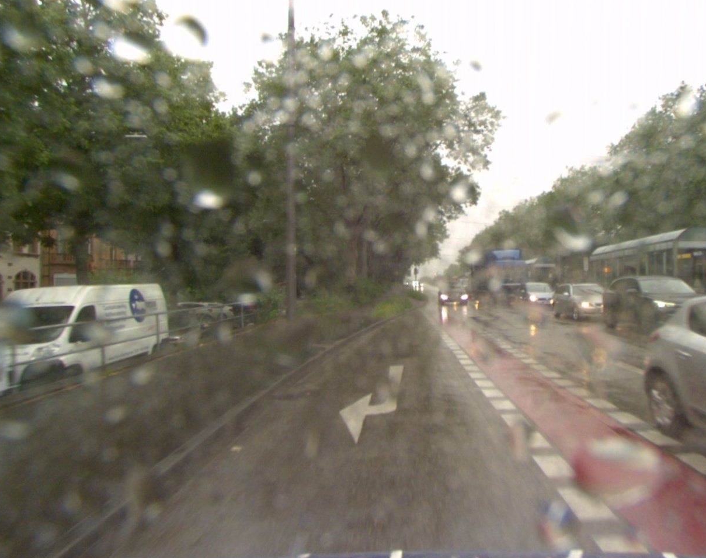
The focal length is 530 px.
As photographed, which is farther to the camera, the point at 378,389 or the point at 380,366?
the point at 380,366

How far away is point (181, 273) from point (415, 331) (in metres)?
19.7

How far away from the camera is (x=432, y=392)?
27.1 ft

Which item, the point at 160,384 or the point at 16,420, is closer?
the point at 16,420

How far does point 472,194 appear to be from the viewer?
131 ft

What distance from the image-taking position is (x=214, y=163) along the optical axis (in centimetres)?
2527

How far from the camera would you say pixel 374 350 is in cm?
1304

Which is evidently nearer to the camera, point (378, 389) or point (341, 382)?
point (378, 389)

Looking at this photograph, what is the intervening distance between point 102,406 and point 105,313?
6204 mm

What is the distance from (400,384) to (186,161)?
2063 centimetres

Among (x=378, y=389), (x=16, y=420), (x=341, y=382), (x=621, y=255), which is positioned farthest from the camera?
(x=621, y=255)

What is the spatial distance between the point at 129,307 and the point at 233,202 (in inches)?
784

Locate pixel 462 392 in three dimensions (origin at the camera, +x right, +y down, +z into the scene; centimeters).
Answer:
(170, 173, 791)

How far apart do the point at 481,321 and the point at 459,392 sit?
14.6m

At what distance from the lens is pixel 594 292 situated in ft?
68.4

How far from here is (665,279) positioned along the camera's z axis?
19491 millimetres

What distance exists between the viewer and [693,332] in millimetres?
4829

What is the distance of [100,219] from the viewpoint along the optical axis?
83.3 feet

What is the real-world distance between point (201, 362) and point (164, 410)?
3.79m

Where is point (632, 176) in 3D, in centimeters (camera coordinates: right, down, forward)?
(2833, -1027, 5131)

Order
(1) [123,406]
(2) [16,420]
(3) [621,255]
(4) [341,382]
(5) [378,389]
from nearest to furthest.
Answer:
1. (2) [16,420]
2. (1) [123,406]
3. (5) [378,389]
4. (4) [341,382]
5. (3) [621,255]

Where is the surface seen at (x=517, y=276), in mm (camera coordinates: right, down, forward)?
(11153, -161, 34583)

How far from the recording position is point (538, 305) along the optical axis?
26.5m
